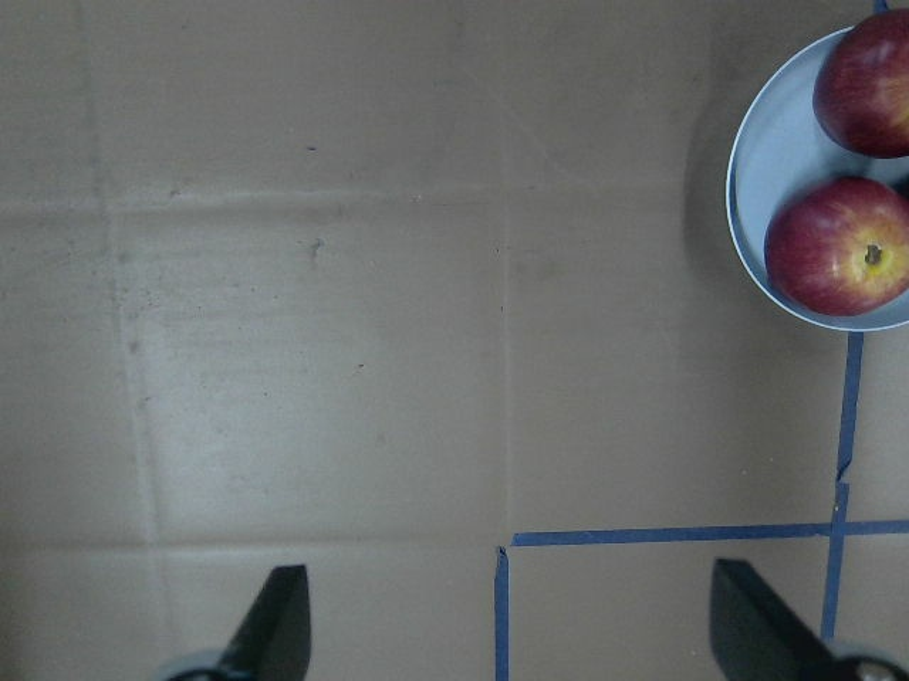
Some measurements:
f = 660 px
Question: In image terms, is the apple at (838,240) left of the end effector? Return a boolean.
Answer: false

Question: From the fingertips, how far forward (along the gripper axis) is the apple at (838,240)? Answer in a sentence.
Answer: The forward distance from the fingertips along the gripper's pointing direction to the apple at (838,240) is 0.203 meters.

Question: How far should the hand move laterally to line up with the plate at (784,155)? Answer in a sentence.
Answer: I need to move sideways to line up with the plate at (784,155), and the move is 0.189 meters right.

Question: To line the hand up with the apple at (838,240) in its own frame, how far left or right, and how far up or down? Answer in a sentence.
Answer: The in-plane displacement from the gripper axis to the apple at (838,240) amounts to 0.194 meters right and 0.094 meters up.

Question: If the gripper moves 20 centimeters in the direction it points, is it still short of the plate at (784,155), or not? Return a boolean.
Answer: true

